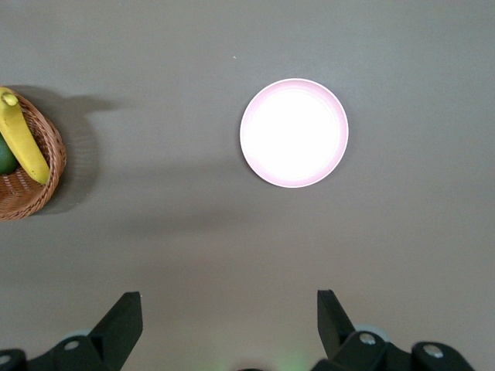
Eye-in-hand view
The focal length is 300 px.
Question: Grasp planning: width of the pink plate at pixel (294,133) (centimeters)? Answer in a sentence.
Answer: For the pink plate at pixel (294,133), the width is 19.9 cm.

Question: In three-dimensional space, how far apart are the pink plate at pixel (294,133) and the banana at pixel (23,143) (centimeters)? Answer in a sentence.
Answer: The estimated distance from the banana at pixel (23,143) to the pink plate at pixel (294,133) is 47.7 cm.

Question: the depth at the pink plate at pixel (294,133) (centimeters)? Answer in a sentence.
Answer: The pink plate at pixel (294,133) appears at a camera distance of 55.9 cm.

